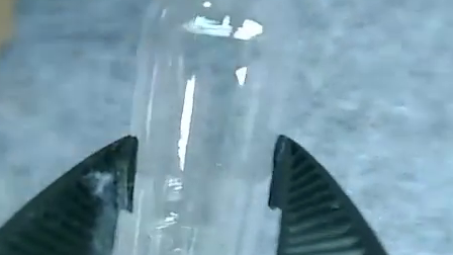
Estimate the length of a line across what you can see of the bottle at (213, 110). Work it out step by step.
Actual span ≈ 4.4 cm
Edge pixels: (133, 102), (269, 117)
Apparent span = √((269 − 133)² + (117 − 102)²) = 137 px
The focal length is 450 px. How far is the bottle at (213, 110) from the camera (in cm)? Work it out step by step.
Depth = focal length × actual span ÷ apparent span = 450 × 4.4 ÷ 137 = 14.5 cm
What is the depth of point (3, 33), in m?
0.131
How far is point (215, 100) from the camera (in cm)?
14.4
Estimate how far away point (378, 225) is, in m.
0.162
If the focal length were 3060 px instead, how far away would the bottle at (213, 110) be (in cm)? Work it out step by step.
Depth = focal length × actual span ÷ apparent span = 3060 × 4.4 ÷ 137 = 98.3 cm
